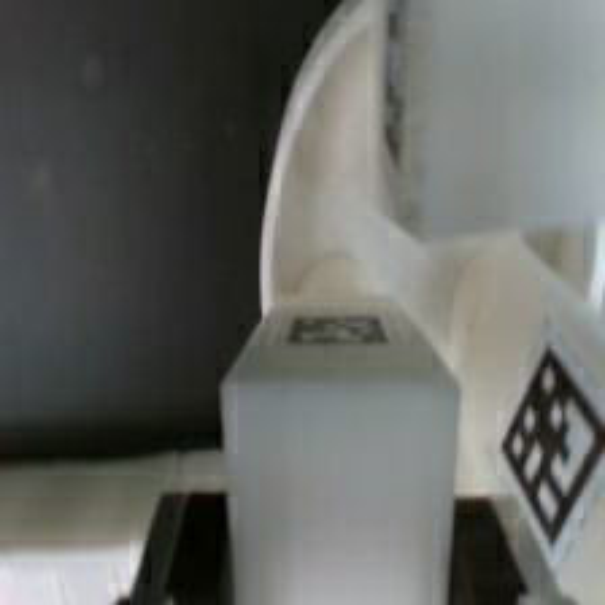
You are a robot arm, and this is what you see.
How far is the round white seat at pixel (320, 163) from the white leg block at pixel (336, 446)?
79 mm

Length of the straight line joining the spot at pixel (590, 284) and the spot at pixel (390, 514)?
95 mm

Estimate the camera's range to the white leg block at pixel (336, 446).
69 mm

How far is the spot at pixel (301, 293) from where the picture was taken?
147 mm

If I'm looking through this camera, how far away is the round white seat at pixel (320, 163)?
138 mm

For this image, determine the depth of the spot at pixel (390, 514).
71 mm

